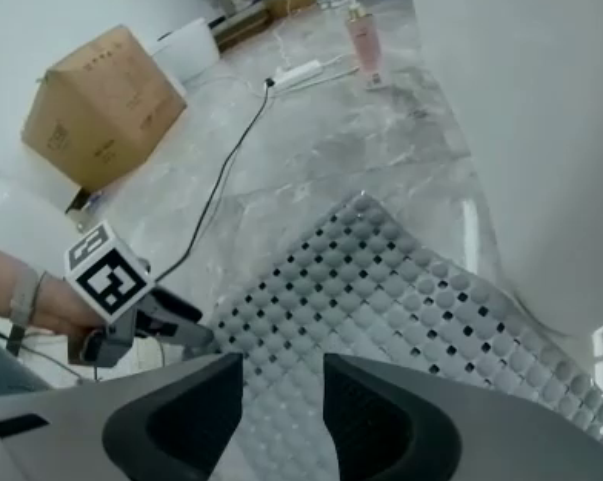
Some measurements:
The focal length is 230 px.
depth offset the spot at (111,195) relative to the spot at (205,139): 22.0cm
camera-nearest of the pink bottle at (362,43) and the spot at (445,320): the spot at (445,320)
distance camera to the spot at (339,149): 45.9cm
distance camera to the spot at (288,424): 24.0cm
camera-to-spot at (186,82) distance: 186.2cm
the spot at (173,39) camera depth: 154.4cm
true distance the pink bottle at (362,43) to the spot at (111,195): 130.6cm
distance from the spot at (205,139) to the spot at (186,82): 176.9cm
